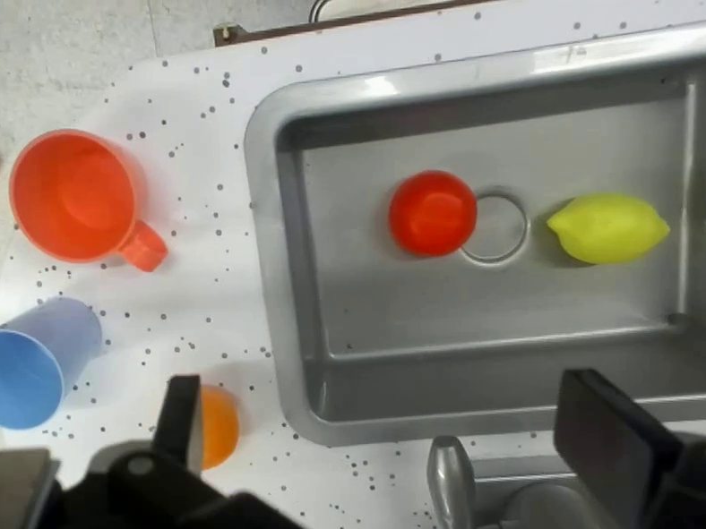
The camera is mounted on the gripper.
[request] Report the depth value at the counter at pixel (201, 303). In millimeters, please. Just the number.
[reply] 340
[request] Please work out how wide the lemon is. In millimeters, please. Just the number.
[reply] 35
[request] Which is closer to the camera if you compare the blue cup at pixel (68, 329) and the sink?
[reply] blue cup
